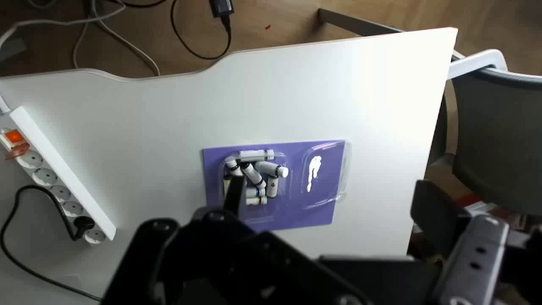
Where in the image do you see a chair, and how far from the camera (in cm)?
(500, 123), 88.1 cm

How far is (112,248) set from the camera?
29.48 inches

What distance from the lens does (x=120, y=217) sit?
0.71 metres

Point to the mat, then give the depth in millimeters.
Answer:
[297,216], 809 millimeters

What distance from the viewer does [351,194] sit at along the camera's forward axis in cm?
81.6

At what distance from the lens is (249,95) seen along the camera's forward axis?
0.62 m

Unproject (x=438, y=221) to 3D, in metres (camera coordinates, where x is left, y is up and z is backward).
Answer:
(-0.072, -0.029, -0.135)

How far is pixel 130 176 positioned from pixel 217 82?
276mm

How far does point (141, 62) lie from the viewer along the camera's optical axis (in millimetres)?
1378

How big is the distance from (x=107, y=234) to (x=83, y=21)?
98.6 cm

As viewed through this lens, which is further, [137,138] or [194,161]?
[194,161]

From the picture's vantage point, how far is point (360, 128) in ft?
2.35

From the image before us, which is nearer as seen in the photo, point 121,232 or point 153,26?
point 121,232

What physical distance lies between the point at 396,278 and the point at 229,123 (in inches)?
22.58

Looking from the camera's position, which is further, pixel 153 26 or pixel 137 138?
pixel 153 26

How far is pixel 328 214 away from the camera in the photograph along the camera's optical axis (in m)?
0.83

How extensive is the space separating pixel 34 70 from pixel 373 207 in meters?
1.44

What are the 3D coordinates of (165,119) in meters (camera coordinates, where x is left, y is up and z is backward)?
(0.211, 0.068, -0.608)

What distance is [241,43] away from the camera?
1433 mm
